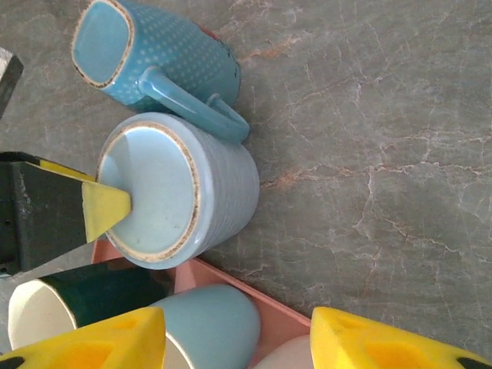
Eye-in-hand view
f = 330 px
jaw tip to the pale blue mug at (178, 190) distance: 4.7in
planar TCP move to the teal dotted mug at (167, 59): Left: 1.7in, then up: 2.4in
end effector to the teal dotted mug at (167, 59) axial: 5.9in
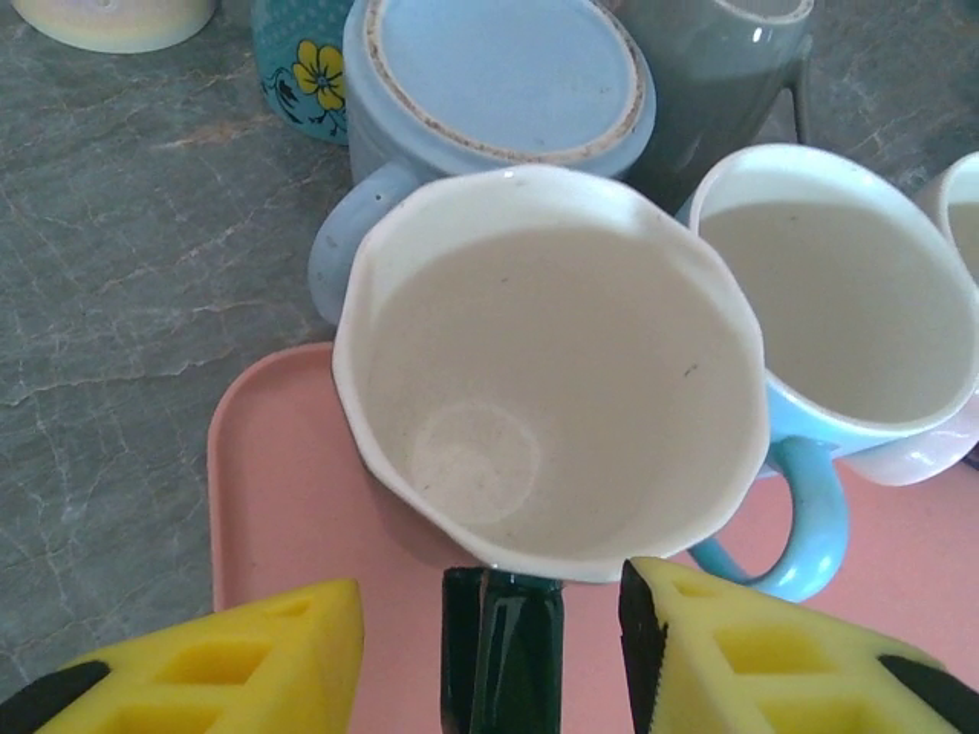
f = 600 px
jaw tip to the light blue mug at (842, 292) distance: 6.0in
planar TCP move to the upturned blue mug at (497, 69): Right: 0.1in, then up: 2.9in
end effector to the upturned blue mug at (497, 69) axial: 5.4in
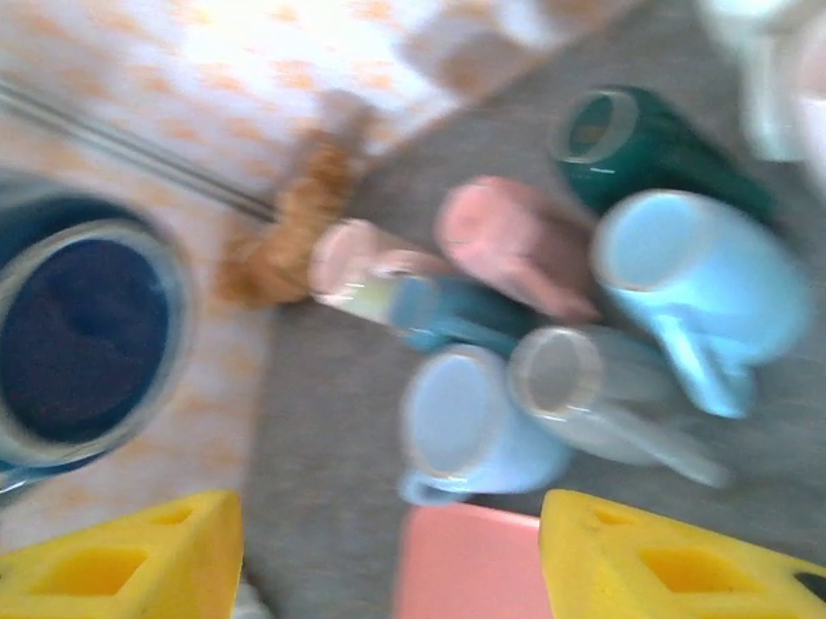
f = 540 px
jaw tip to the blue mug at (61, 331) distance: 4.1in
